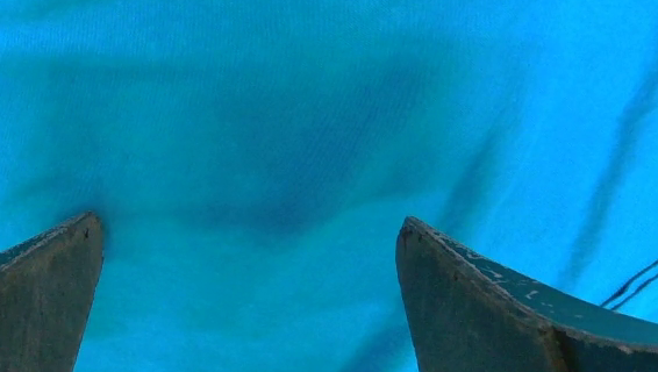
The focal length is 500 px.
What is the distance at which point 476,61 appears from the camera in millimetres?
166

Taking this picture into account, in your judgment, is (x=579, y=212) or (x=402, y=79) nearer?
(x=402, y=79)

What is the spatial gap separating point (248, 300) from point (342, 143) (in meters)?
0.07

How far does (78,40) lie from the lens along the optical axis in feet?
0.40

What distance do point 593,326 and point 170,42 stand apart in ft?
0.37

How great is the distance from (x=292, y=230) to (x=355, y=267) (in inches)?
1.22

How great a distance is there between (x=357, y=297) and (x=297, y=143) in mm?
69

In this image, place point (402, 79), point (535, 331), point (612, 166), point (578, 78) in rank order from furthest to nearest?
point (612, 166) → point (578, 78) → point (402, 79) → point (535, 331)

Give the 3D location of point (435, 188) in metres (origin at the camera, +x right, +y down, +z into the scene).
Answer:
(0.037, 0.001, 0.184)

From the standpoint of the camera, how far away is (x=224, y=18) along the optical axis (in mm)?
133

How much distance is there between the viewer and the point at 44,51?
0.12 metres

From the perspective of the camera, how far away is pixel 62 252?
0.371 feet

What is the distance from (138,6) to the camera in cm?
12.4

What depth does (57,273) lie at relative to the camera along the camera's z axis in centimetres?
11.1

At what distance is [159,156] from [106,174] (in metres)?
0.02

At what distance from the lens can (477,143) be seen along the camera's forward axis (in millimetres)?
181

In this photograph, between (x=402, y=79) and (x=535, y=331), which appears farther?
(x=402, y=79)

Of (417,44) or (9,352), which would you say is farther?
(417,44)

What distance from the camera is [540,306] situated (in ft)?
0.28

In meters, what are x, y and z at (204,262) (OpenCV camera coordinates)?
(-0.042, 0.025, 0.164)

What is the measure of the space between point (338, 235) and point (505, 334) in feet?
0.31

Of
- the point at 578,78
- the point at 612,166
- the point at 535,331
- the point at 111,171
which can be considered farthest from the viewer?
the point at 612,166

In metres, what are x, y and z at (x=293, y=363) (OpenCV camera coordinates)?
(-0.014, 0.069, 0.198)
